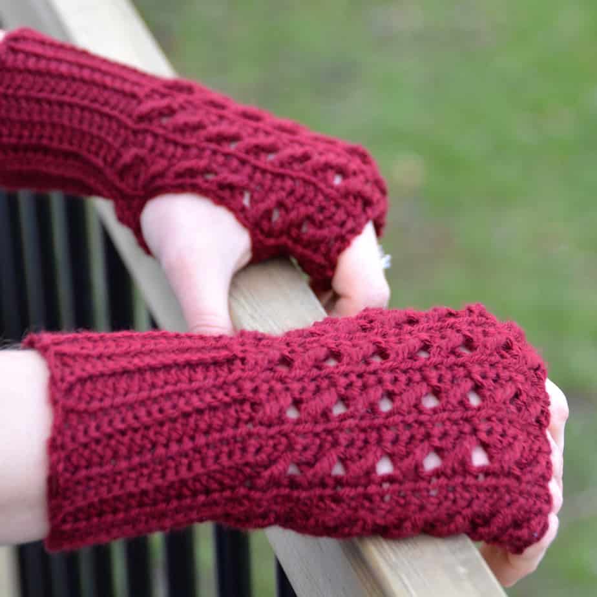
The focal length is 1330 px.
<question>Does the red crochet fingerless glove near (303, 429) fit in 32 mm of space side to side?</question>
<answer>No.</answer>
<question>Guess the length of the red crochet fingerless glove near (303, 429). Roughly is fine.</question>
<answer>About 190 mm.</answer>
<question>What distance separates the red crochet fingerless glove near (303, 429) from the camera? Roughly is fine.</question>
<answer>About 507 mm.</answer>
